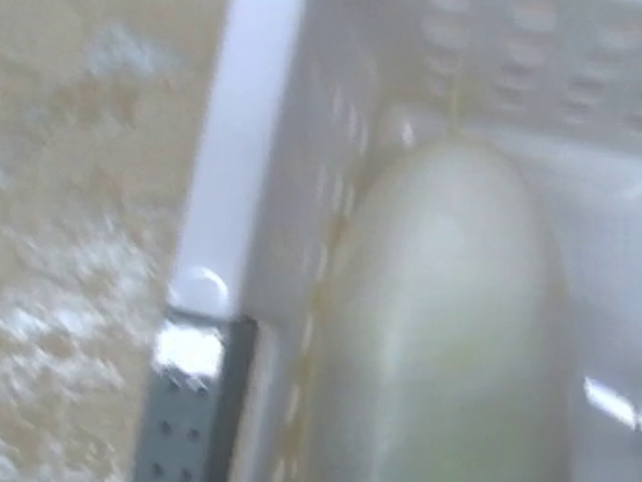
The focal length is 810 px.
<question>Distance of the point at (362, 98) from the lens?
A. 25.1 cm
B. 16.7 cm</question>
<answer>B</answer>
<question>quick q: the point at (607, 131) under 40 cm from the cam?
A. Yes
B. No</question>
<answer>A</answer>
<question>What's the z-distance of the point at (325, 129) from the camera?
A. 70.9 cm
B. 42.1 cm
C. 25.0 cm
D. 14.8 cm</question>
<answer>D</answer>
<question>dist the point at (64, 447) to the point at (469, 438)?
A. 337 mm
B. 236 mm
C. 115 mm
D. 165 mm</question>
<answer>C</answer>
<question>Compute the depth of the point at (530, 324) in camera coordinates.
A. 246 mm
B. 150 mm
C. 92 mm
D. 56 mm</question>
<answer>B</answer>
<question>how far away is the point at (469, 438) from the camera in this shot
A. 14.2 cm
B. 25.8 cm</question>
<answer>A</answer>
